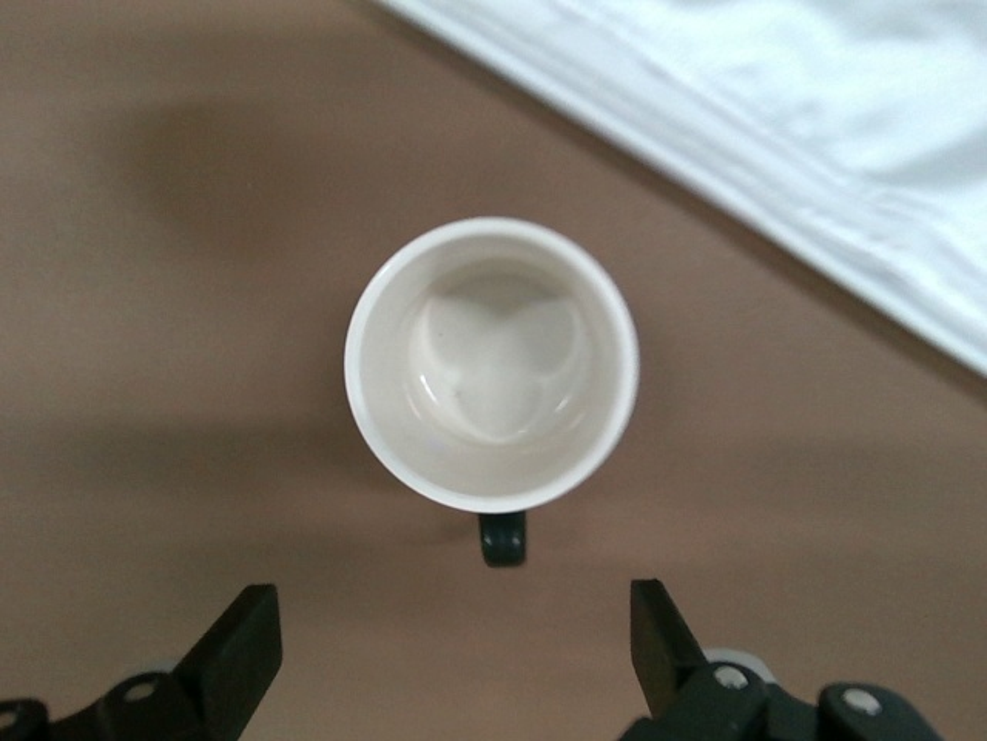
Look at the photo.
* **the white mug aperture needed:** 10.2 cm.
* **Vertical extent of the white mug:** 7.9 cm.
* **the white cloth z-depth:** 26.5 cm.
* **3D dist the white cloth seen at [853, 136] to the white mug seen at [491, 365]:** 19.2 cm.
